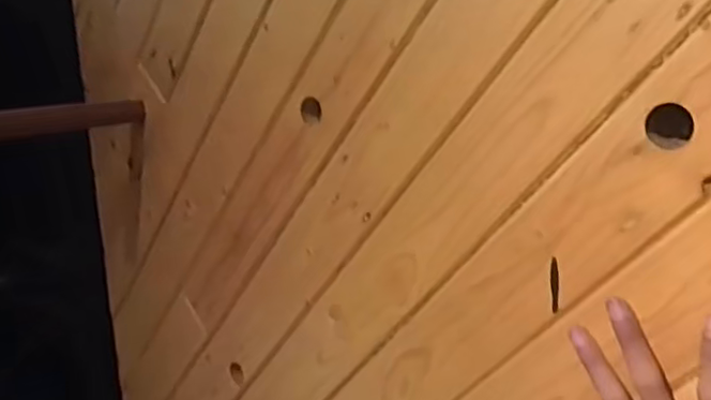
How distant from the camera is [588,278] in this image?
17.49 inches

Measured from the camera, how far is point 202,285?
0.79 meters

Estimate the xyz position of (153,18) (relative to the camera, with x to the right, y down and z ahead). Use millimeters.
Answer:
(-232, -208, 757)

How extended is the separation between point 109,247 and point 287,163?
1.406 feet

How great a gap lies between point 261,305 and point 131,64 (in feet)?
1.11

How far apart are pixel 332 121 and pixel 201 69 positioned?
20.8 centimetres

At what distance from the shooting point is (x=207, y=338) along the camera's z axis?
84.4cm

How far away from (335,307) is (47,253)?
79.2 cm

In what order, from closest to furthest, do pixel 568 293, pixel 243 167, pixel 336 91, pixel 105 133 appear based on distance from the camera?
pixel 568 293 → pixel 336 91 → pixel 243 167 → pixel 105 133

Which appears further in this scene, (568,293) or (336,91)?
(336,91)

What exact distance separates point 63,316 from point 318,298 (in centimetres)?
81.3

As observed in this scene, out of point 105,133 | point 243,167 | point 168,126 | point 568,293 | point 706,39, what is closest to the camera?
point 706,39

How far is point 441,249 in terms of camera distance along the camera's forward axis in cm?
53.3

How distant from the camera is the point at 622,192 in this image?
0.41 metres

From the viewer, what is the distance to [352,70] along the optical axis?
1.820 ft

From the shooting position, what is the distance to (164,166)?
80.9cm

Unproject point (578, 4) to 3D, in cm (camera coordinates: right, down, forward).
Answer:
(13.9, -12.1, 40.8)

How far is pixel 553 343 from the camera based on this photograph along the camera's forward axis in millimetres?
472

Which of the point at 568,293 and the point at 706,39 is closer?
the point at 706,39

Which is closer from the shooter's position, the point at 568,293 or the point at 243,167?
the point at 568,293

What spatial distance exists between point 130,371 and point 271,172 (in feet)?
1.55

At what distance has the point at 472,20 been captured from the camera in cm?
46.4

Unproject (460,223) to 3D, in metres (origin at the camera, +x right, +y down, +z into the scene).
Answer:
(0.081, 0.018, 0.513)
